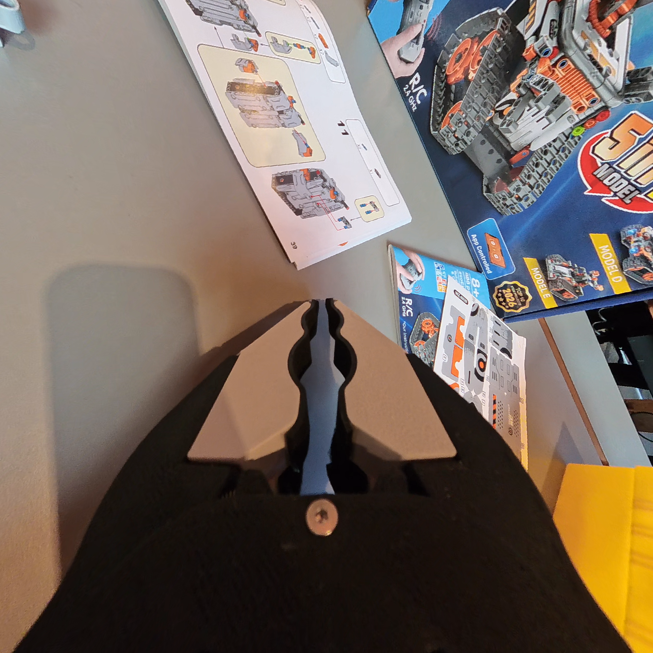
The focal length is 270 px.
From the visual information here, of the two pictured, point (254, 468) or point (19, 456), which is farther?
point (19, 456)

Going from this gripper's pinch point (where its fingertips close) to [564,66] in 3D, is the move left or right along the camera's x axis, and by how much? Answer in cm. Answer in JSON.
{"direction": "right", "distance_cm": 15.4}

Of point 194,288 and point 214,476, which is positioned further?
point 194,288

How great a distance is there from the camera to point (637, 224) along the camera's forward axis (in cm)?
17.8

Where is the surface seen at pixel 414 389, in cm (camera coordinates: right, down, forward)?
(2.6, 1.9, 8.2)

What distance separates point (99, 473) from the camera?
94mm

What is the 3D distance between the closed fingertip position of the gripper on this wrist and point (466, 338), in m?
0.141

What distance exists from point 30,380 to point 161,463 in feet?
0.218

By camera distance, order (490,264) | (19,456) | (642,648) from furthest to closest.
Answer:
(490,264) > (642,648) > (19,456)

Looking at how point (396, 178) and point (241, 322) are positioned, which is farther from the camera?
point (396, 178)

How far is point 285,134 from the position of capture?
16.9 cm

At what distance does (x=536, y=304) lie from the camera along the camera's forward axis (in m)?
0.240

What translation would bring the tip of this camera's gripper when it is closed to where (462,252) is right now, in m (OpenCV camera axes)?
(0.131, -0.057, 0.107)

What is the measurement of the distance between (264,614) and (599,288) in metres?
0.279

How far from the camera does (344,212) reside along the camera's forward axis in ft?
0.604

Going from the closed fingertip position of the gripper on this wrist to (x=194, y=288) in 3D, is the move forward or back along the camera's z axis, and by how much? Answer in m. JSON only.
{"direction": "back", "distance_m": 0.029}

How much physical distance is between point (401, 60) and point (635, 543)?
16.88 inches

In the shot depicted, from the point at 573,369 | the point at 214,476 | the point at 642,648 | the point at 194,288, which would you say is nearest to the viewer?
the point at 214,476

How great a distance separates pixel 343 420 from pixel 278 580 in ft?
0.117

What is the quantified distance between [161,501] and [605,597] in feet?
0.961

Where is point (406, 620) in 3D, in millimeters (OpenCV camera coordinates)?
(11, 42, 39)

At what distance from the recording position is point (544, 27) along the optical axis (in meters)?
0.176

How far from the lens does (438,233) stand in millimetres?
244

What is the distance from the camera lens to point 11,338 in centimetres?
9.0

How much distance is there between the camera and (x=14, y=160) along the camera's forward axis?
0.326ft

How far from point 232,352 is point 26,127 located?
114 mm

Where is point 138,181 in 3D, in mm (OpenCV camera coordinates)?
(-83, -64, 121)
